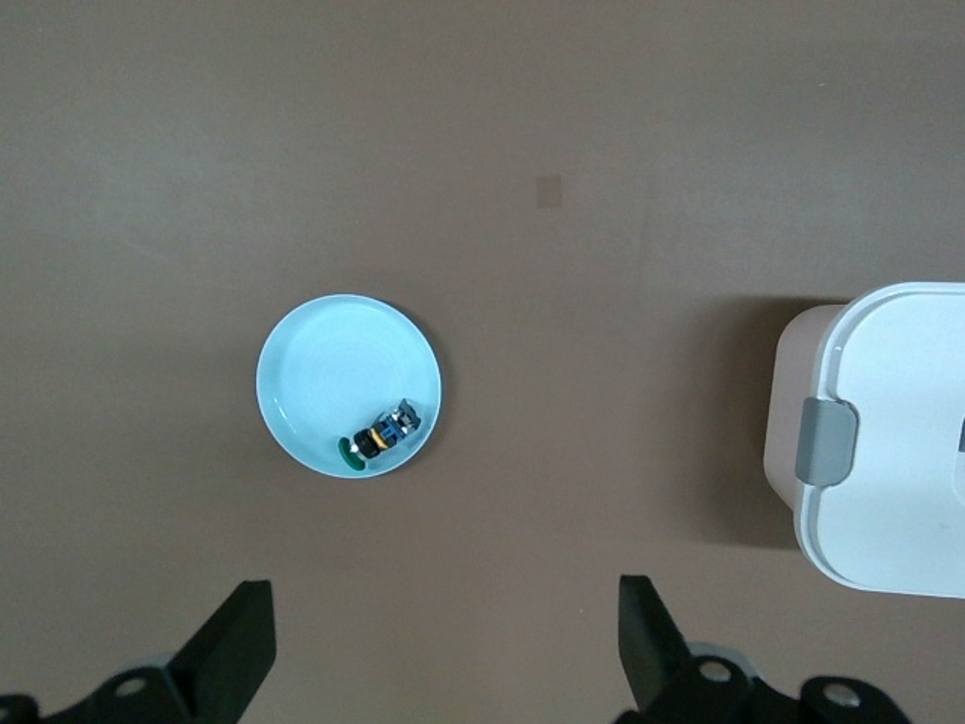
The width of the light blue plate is 18.6 centimetres.
